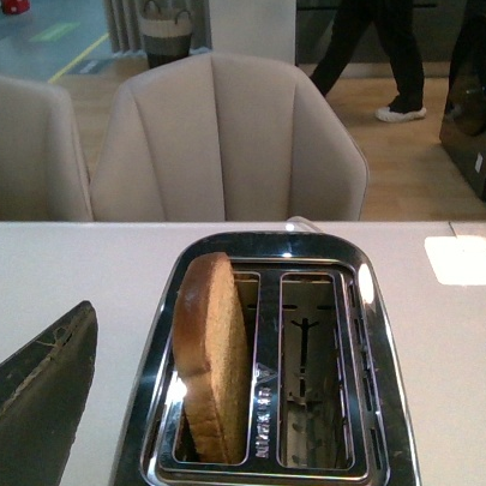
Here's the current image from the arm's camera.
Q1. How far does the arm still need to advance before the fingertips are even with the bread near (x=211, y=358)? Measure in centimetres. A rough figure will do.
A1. 10 centimetres along the approach axis.

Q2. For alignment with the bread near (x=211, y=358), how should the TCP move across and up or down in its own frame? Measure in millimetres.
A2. Go 29 millimetres to the left and 115 millimetres down.

